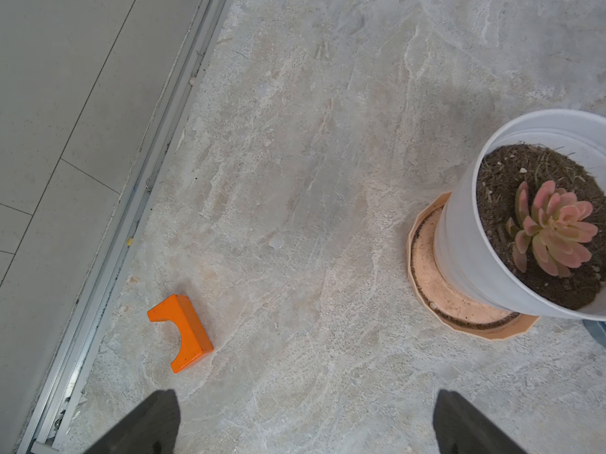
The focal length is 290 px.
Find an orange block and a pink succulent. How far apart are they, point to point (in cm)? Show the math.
Orange block: at (175, 309), depth ~ 26.7 cm
Pink succulent: at (557, 230), depth ~ 19.9 cm
Offset in the image plane ~ 29.6 cm
Depth offset = 26.7 - 19.9 = 6.8 cm
Straight-line distance = sqrt(offset in the image plane**2 + depth offset**2) = sqrt(29.6**2 + 6.8**2) = 30.4 cm
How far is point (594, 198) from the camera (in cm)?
21.8
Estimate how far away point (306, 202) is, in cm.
32.1
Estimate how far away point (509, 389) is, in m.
0.268
